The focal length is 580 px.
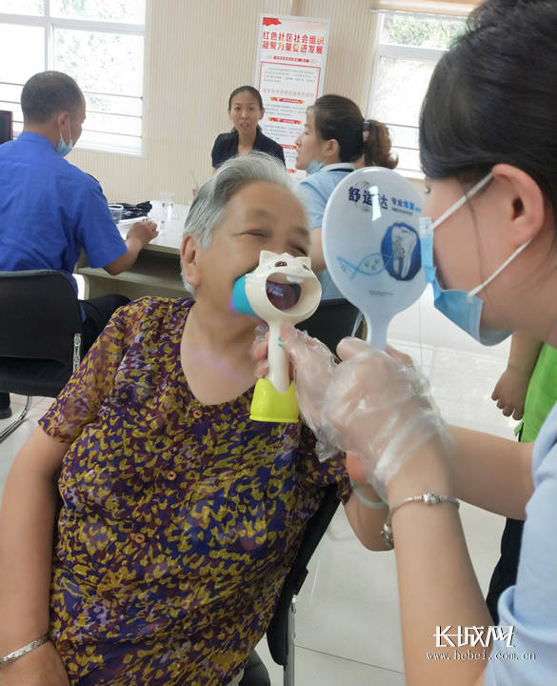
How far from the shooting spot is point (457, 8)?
593cm

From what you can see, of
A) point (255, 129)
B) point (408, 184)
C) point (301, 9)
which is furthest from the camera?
point (301, 9)

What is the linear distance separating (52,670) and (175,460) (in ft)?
1.39

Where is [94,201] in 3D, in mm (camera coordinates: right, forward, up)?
(-723, 2283, 556)

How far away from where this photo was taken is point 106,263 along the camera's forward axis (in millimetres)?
2424

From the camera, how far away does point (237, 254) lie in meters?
1.19

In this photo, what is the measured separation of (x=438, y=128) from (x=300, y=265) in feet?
1.32

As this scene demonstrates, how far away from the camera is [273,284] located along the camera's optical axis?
1034mm

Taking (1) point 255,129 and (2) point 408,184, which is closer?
(2) point 408,184

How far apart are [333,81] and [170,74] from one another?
1895mm

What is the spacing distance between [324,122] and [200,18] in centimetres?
463

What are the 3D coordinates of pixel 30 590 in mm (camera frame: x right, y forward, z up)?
(-463, 1085, -462)

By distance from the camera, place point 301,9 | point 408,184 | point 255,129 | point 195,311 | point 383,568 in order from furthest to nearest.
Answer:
1. point 301,9
2. point 255,129
3. point 383,568
4. point 195,311
5. point 408,184

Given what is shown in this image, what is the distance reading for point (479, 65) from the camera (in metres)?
0.60

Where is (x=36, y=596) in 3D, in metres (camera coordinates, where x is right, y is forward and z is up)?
(-0.45, 1.09, -0.48)

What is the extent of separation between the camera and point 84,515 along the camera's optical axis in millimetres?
1114

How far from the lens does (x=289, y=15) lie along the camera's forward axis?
239 inches

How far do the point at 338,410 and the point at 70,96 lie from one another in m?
2.27

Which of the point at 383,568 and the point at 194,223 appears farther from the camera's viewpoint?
the point at 383,568

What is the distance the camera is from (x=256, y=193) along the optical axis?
122 cm

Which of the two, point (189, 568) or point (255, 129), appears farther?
point (255, 129)

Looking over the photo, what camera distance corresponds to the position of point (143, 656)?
1048 millimetres

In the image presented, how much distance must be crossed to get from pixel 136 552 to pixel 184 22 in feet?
22.2
